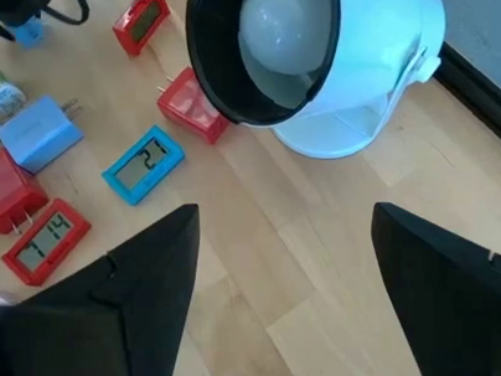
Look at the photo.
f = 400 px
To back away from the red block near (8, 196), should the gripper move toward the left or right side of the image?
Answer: right
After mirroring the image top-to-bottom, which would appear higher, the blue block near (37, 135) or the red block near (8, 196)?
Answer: the red block
